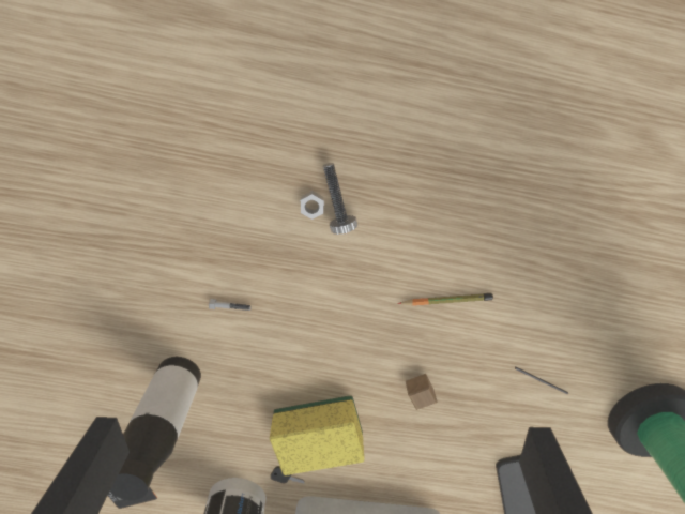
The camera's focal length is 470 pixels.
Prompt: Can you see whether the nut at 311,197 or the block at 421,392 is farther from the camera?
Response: the block

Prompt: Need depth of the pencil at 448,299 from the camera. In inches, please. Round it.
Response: 17 inches

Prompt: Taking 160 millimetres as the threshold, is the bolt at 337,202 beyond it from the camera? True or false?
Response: true

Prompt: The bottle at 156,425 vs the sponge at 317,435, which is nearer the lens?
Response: the bottle

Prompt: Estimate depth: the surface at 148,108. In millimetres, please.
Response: 368 millimetres

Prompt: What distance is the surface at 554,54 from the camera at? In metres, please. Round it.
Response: 0.35 metres

